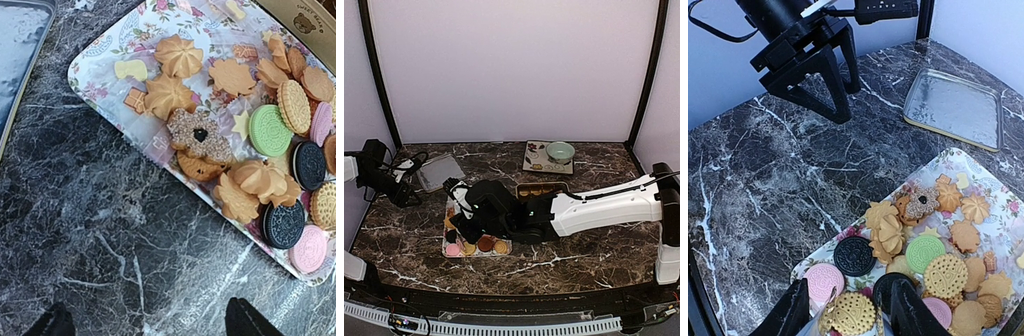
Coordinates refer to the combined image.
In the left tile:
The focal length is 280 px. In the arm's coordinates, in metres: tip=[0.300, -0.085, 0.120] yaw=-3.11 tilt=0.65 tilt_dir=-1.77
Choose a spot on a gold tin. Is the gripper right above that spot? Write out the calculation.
Gold tin: at (279, 8)
Where the gripper would land: (126, 272)
Offset right in the image ≈ 0.176 m
Offset up in the image ≈ 0.268 m
Image right, in the arm's axes = (cos(yaw), sin(yaw)) = (cos(-3.11), sin(-3.11)) = (-1.000, -0.032)
Image up, in the arm's axes = (-sin(yaw), cos(yaw)) = (0.032, -1.000)
Move = offset right · image right + offset up · image up = 0.176 · (-1.000, -0.032) + 0.268 · (0.032, -1.000) = (-0.167, -0.274) m
Goal = tip + move = (0.300, -0.085) + (-0.167, -0.274) = (0.133, -0.359) m
Length of the move = √((-0.167)² + (-0.274)²) = 0.321 m
Lined up (within 0.02 m)? 0.321 ≥ 0.02, so no
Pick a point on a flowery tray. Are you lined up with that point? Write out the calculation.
Flowery tray: at (96, 56)
Where the gripper would land: (126, 272)
Offset right in the image ≈ -0.026 m
Offset up in the image ≈ 0.173 m
Image right, in the arm's axes = (cos(yaw), sin(yaw)) = (cos(-3.11), sin(-3.11)) = (-1.000, -0.032)
Image up, in the arm's axes = (-sin(yaw), cos(yaw)) = (0.032, -1.000)
Move = offset right · image right + offset up · image up = -0.026 · (-1.000, -0.032) + 0.173 · (0.032, -1.000) = (0.032, -0.172) m
Goal = tip + move = (0.300, -0.085) + (0.032, -0.172) = (0.332, -0.257) m
Length of the move = √(0.032² + (-0.172)²) = 0.175 m
Lined up (within 0.02 m)? 0.175 ≥ 0.02, so no
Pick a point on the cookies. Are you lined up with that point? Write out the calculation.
Cookies: at (270, 128)
Where the gripper would land: (126, 272)
Offset right in the image ≈ 0.116 m
Offset up in the image ≈ 0.108 m
Image right, in the arm's axes = (cos(yaw), sin(yaw)) = (cos(-3.11), sin(-3.11)) = (-1.000, -0.032)
Image up, in the arm's axes = (-sin(yaw), cos(yaw)) = (0.032, -1.000)
Move = offset right · image right + offset up · image up = 0.116 · (-1.000, -0.032) + 0.108 · (0.032, -1.000) = (-0.113, -0.112) m
Goal = tip + move = (0.300, -0.085) + (-0.113, -0.112) = (0.187, -0.197) m
Length of the move = √((-0.113)² + (-0.112)²) = 0.159 m
Lined up (within 0.02 m)? 0.159 ≥ 0.02, so no
